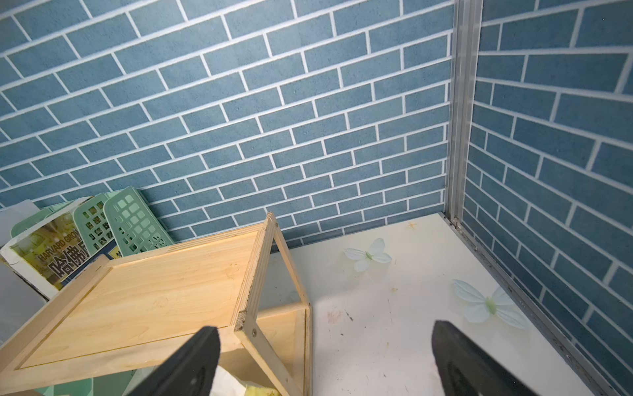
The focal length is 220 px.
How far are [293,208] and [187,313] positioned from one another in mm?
374

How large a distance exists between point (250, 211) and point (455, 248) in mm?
504

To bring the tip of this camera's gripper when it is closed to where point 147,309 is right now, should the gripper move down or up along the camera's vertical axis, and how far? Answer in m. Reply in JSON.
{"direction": "down", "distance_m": 0.067}

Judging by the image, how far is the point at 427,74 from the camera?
46.3 centimetres

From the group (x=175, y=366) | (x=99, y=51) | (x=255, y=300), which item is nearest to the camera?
(x=175, y=366)

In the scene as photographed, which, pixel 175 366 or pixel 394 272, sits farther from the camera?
pixel 394 272

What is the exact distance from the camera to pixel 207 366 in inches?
3.37

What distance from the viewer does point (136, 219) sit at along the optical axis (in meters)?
0.515

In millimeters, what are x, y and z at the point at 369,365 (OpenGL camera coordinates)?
(79, -242, -360)

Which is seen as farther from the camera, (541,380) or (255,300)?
(541,380)

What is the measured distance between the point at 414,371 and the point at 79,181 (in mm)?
796

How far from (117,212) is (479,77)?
787 mm

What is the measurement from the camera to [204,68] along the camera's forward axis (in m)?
0.430

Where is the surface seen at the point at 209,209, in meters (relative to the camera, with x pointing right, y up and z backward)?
(-0.291, -0.010, -0.585)

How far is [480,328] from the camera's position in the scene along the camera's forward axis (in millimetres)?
363

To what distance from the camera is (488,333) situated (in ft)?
1.163

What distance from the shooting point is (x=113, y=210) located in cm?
46.9

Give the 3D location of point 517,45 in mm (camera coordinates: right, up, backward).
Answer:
(304, 230, -343)

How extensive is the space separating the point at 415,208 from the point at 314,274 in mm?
331

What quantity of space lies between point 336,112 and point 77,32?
0.481 meters

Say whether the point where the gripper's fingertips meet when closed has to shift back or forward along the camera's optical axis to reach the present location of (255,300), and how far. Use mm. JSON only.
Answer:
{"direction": "forward", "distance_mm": 135}

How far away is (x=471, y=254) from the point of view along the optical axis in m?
0.478

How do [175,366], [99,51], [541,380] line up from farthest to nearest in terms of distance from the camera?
[99,51] > [541,380] > [175,366]

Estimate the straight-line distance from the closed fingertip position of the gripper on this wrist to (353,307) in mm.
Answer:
385

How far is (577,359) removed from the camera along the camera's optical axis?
35.0cm

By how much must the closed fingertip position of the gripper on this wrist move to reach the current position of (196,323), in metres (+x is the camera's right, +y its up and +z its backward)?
(-0.131, -0.066, -0.139)
